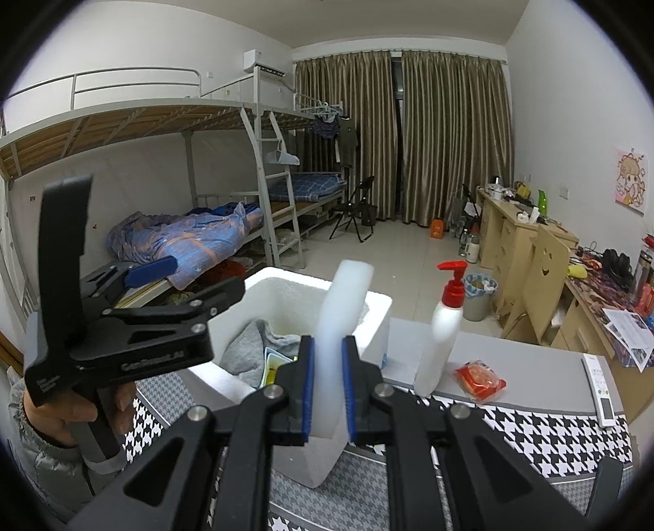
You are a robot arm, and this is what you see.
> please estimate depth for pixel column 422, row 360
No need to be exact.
0.3 m
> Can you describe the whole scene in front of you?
I'm at a table with a black and white patterned covering, where there is a white bin, a pump bottle, a small red packet and a remote control. Behind it is a room with metal bunk beds on the left, wooden desks on the right and long curtains at the back. A second hand-held gripper is visible on the left, held by a person in a grey jacket.
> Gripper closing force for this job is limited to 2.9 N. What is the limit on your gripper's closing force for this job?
The closing force is limited to 2.9 N.
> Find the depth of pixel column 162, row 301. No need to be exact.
1.5 m
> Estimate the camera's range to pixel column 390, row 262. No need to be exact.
2.4 m
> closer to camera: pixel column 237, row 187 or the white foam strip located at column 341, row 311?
The white foam strip located at column 341, row 311
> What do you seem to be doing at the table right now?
I seem to be holding a long white object between my gripper jaws, next to a white bin with a grey cloth in it.
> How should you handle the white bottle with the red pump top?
Grip it around the body and keep it upright, without pressing down on the pump.
